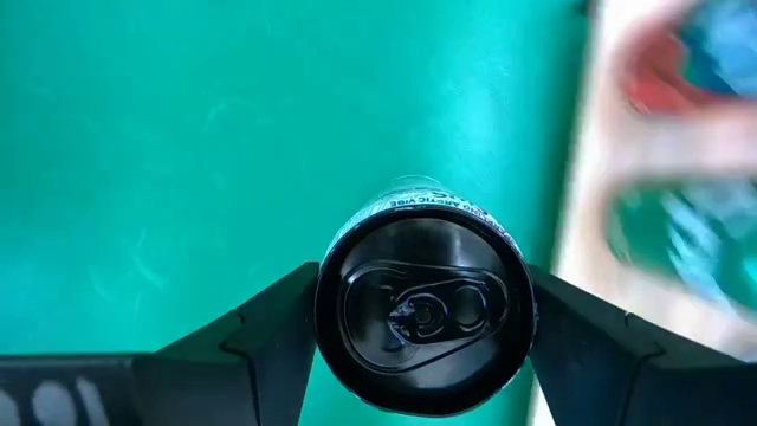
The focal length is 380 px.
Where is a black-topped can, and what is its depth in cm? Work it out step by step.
Position in the image: (427, 321)
Opposite edges: (343, 226), (503, 386)
Size in pixels = √((503 - 343)² + (386 - 226)²) = 226 px
True size ≈ 5.3 cm
Depth = focal length · true size / size in pixels = 380 · 5.3 / 226 = 8.9 cm
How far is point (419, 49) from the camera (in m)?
0.289
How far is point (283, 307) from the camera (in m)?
0.077
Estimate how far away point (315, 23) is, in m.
0.289
